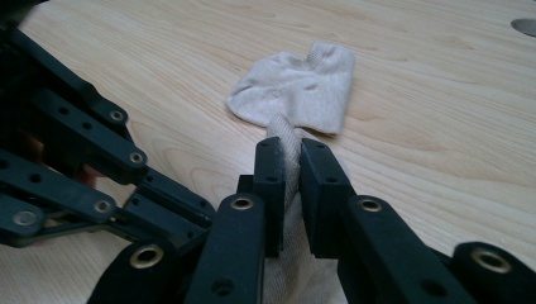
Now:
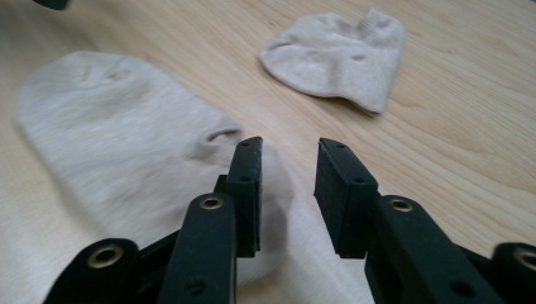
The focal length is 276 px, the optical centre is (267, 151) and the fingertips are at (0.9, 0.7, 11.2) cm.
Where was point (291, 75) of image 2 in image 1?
[255, 114]
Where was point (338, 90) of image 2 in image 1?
[295, 121]
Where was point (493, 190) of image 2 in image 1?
[453, 185]
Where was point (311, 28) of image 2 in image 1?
[266, 69]
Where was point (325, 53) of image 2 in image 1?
[282, 89]
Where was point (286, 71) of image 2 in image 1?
[250, 111]
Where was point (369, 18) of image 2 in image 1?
[314, 51]
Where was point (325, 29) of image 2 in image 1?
[279, 68]
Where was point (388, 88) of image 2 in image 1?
[342, 108]
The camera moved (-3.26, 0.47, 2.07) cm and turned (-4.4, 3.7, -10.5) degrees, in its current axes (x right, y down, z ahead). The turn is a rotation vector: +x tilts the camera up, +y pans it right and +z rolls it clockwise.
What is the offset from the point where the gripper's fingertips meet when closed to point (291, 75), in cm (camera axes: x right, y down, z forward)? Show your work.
In image 1: (255, 114)
Lens distortion: small
With the camera's turn undone = (255, 114) rotated by (4.4, -3.7, 10.5) degrees = (246, 89)
Disparity in x = 246 − 291 = -45 px
Pixels from centre = 246 − 267 = -21 px
Depth = (focal length × move right − pixels from centre × move ahead) / disparity = (276 × (-3.26) − (-21) × 2.07) / (-45) = (-899.76 − (-43.47)) / (-45) = -856.29 / (-45) = 19.0 cm
Right of the camera = (x − centre x) × depth / focal length = (291 − 267) × 19.0 / 276 = 1.7 cm
Down from the camera = (y − centre y) × depth / focal length = (75 − 151) × 19.0 / 276 = -5.2 cm
From the fingertips = (right, down, depth) − fingertips = (1.7, -5.2, 19.0) − (0.9, 0.7, 11.2) = (0.8, -5.9, 7.8) cm
Between the fingers? no
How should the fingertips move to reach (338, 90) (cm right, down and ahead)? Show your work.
In image 1: (295, 121)
Lens distortion: small
With the camera's turn undone = (295, 121) rotated by (4.4, -3.7, 10.5) degrees = (284, 104)
Disparity in x = 284 − 338 = -54 px
Pixels from centre = 284 − 267 = 17 px
Depth = (focal length × move right − pixels from centre × move ahead) / disparity = (276 × (-3.26) − 17 × 2.07) / (-54) = (-899.76 − 35.19) / (-54) = -934.95 / (-54) = 17.3 cm
Right of the camera = (x − centre x) × depth / focal length = (338 − 267) × 17.3 / 276 = 4.5 cm
Down from the camera = (y − centre y) × depth / focal length = (90 − 151) × 17.3 / 276 = -3.8 cm
From the fingertips = (right, down, depth) − fingertips = (4.5, -3.8, 17.3) − (0.9, 0.7, 11.2) = (3.6, -4.5, 6.1) cm
Between the fingers? no
